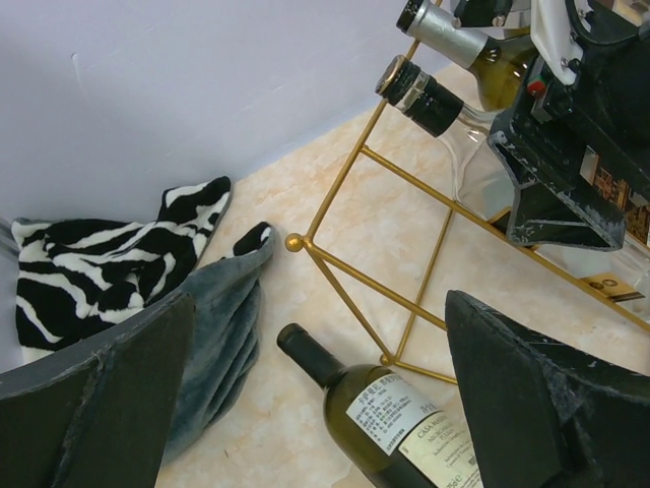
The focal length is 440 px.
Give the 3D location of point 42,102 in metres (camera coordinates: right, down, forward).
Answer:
(-0.353, -0.177, 0.536)

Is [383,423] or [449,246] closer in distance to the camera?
[383,423]

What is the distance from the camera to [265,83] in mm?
605

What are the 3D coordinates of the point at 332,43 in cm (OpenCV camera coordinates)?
(1.0, -27.2, 59.5)

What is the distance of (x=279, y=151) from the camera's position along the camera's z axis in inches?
26.56

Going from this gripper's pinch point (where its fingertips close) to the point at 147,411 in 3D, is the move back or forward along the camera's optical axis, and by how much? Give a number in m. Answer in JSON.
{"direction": "back", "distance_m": 0.040}

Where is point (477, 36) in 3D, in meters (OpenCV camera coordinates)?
(0.119, -0.162, 0.341)

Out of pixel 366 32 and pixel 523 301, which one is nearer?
pixel 523 301

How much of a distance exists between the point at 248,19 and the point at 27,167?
35.6cm

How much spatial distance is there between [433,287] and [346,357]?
0.365ft

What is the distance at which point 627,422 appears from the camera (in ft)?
0.204

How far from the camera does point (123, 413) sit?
96 millimetres

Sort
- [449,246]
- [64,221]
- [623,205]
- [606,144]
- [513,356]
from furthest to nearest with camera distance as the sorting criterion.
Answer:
[64,221] > [449,246] > [623,205] > [606,144] > [513,356]

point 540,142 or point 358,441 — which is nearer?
point 540,142

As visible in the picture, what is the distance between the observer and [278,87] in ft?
2.020

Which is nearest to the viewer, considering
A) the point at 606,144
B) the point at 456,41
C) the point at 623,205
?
the point at 606,144

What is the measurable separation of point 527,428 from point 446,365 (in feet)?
1.039

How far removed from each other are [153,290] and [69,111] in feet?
0.831

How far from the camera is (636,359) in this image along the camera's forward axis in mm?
341

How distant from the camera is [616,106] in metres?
0.215

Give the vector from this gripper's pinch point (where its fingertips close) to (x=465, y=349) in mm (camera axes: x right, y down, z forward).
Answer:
(44, 12, -19)

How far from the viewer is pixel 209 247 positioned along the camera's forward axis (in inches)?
23.98

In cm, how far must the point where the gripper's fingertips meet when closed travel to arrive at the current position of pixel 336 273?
35.2

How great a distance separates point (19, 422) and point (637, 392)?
93 millimetres

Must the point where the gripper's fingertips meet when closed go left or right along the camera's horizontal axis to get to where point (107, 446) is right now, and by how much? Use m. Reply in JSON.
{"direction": "left", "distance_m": 0.043}

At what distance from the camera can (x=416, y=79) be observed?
27.8cm

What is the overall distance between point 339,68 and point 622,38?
0.445m
